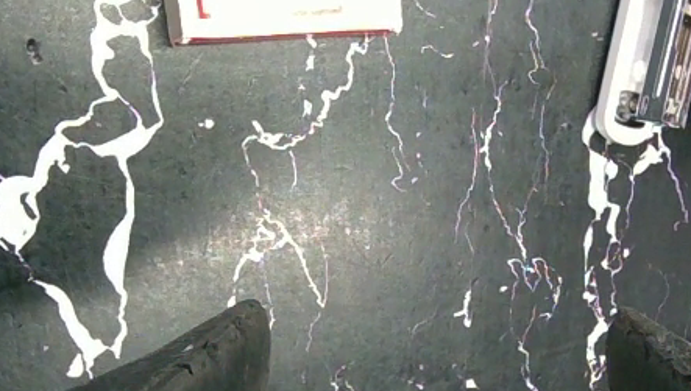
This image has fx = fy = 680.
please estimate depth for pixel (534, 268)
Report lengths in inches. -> 11.0 in
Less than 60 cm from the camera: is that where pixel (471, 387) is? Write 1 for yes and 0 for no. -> 1
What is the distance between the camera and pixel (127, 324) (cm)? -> 21.6 cm
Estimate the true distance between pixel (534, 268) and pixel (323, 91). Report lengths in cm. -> 12.1 cm
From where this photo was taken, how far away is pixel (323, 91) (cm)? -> 22.8 cm
